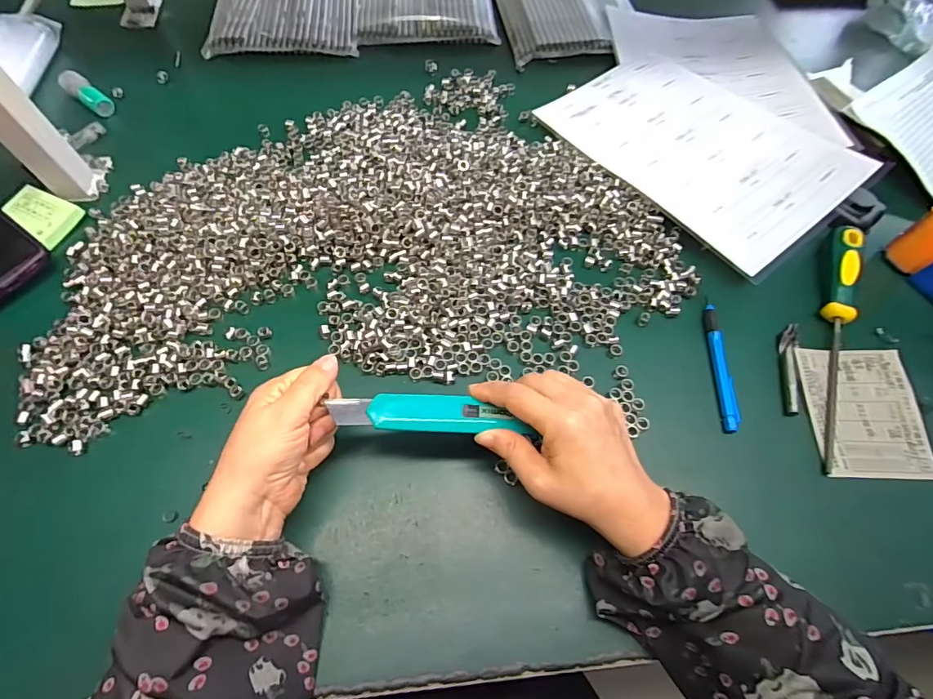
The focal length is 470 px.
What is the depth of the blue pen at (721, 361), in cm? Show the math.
Edge pixels: (709, 303), (734, 433)
Real size parallel to the image plane ≈ 11.2 cm
Apparent size = √((734 − 709)² + (433 − 303)²) = 132 px
Distance from the camera = focal length × real size ÷ apparent size = 470 × 11.2 ÷ 132 = 39.9 cm
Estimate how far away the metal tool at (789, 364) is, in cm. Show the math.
Edge pixels: (786, 326), (789, 416)
Real size parallel to the image plane ≈ 7.6 cm
Apparent size = √((789 − 786)² + (416 − 326)²) = 90 px
Distance from the camera = focal length × real size ÷ apparent size = 470 × 7.6 ÷ 90 = 39.7 cm
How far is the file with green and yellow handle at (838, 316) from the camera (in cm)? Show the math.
Edge pixels: (847, 225), (823, 470)
Real size parallel to the image plane ≈ 21.0 cm
Apparent size = √((847 − 823)² + (470 − 225)²) = 246 px
Distance from the camera = focal length × real size ÷ apparent size = 470 × 21.0 ÷ 246 = 40.1 cm
